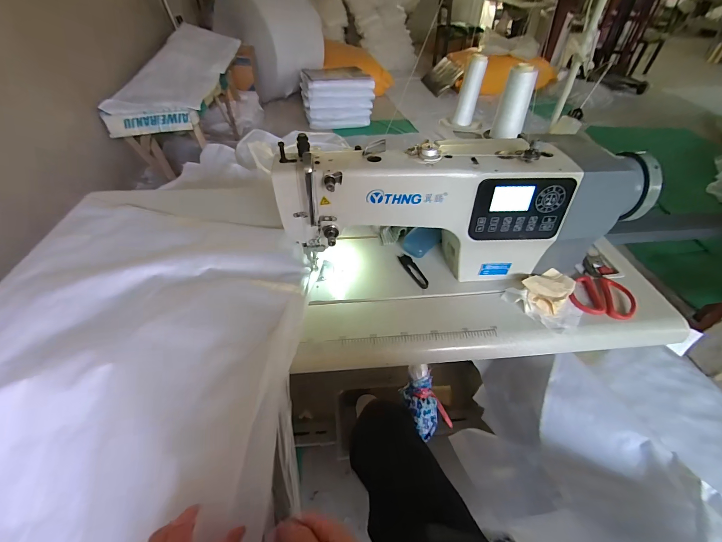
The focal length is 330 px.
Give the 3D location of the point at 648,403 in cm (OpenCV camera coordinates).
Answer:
(58.3, 26.9, 65.9)

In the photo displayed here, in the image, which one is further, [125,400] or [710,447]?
[710,447]

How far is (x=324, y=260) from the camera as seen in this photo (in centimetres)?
66.3

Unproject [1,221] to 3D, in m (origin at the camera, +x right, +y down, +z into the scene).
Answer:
(-1.630, -0.224, 1.474)

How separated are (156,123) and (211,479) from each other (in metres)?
2.087

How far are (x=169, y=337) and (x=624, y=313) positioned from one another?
76.9cm

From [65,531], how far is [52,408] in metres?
0.158

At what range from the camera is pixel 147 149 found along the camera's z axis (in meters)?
2.044

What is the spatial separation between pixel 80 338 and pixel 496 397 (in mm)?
941

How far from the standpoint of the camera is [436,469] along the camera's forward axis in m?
0.567

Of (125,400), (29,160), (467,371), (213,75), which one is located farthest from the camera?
(213,75)

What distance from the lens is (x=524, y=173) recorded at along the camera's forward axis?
47.1 centimetres

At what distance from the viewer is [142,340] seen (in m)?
0.493

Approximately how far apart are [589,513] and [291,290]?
699 millimetres

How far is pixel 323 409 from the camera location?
117.2cm

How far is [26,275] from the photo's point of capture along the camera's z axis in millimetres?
571

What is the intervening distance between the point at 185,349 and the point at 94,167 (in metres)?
1.964

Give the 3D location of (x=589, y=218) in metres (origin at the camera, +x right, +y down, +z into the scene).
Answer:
(0.401, -0.093, 0.572)

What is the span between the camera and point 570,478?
65.4 cm

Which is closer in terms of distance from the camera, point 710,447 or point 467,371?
point 710,447

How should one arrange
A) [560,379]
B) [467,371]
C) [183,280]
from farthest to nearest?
1. [467,371]
2. [560,379]
3. [183,280]

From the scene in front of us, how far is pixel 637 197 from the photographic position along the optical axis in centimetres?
52.3

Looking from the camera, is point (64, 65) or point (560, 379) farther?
point (64, 65)
